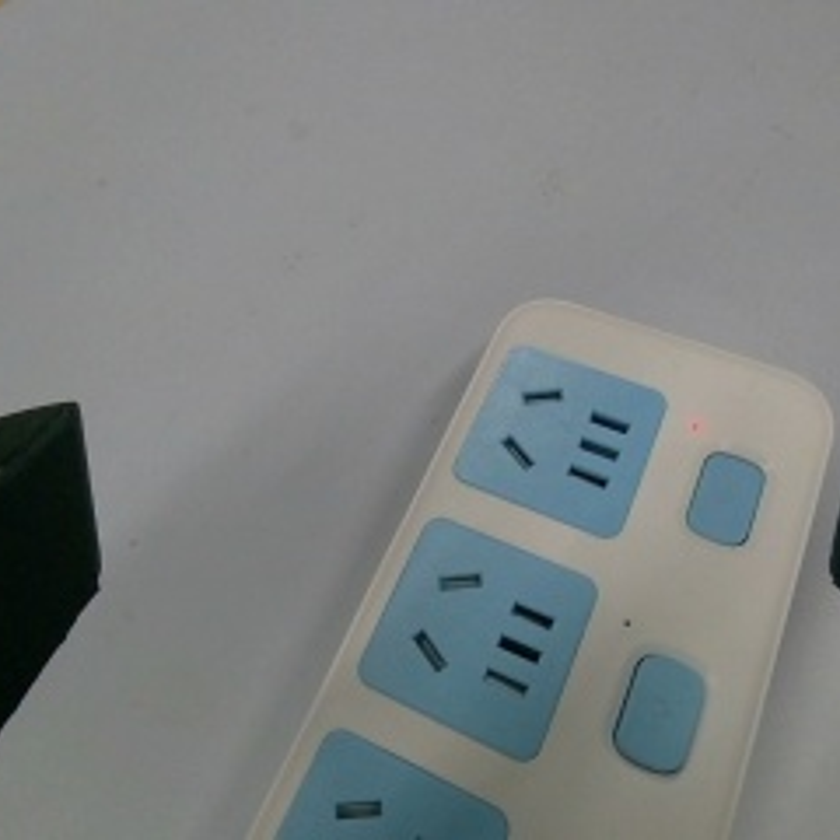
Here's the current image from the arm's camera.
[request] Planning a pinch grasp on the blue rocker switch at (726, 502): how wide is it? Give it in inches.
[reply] around 0.5 in
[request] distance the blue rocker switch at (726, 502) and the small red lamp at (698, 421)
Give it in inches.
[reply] around 0.7 in
